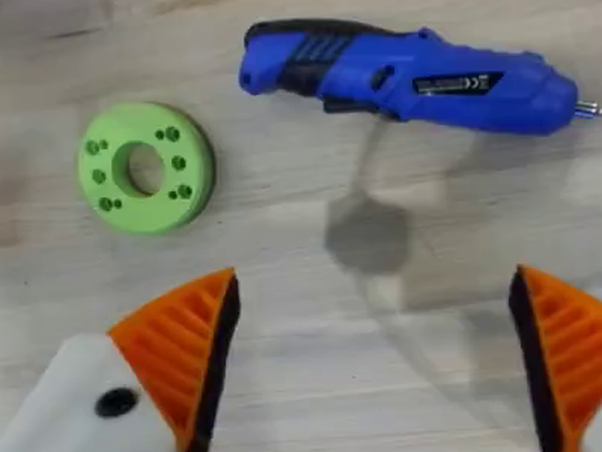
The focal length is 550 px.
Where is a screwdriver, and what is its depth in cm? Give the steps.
Pixel: (402, 80)
Endpoints: (244, 54), (577, 94)
Span in pixels = sqrt((577 - 244)**2 + (94 - 54)**2) = 335 px
Physical span ~ 19.8 cm
Distance from the camera = focal length * physical span / span in pixels = 550 * 19.8 / 335 = 32.5 cm
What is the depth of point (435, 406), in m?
0.400
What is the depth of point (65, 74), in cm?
38.3
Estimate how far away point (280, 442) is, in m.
0.419
